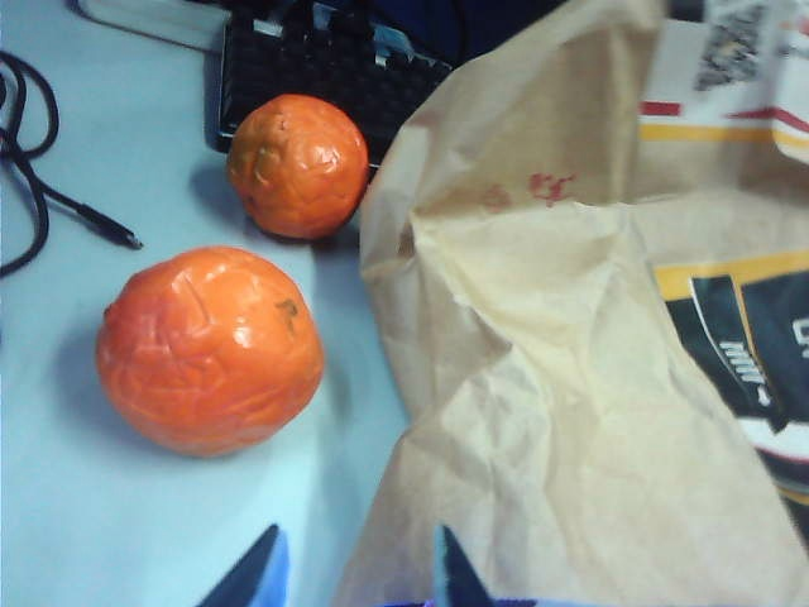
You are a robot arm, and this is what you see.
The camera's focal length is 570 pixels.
depth to the black keyboard at column 329, row 76: 41.3 centimeters
Vertical direction from the tool axis to the black keyboard at column 329, row 76 in wrist view: Up
lateral correction for the black keyboard at column 329, row 76: Left
